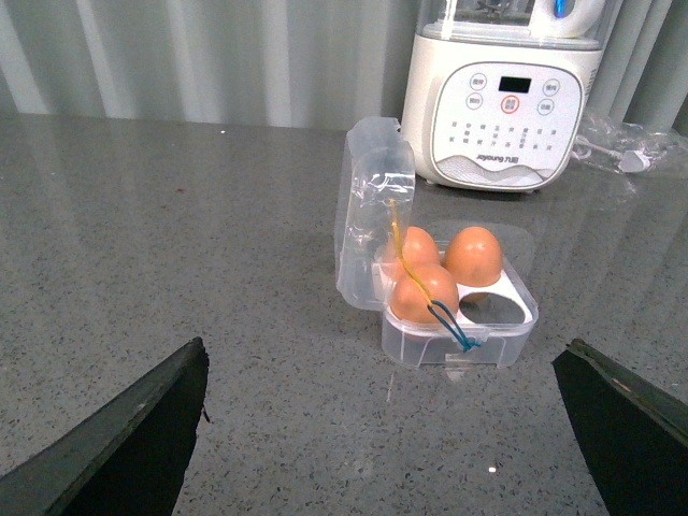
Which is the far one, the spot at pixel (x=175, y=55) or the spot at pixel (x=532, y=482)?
the spot at pixel (x=175, y=55)
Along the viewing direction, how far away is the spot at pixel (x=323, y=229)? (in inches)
17.4 inches
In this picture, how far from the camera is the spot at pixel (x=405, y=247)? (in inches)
11.6 inches
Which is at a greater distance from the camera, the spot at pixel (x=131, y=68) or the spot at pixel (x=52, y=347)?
the spot at pixel (x=131, y=68)
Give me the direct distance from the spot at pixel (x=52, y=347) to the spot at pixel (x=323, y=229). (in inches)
9.9 inches
